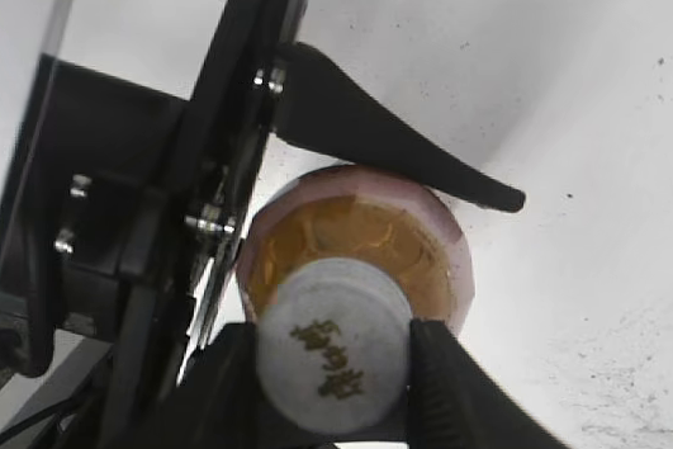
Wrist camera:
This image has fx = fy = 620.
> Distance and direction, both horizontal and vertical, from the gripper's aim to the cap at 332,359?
0.001 metres to the left; 0.011 metres up
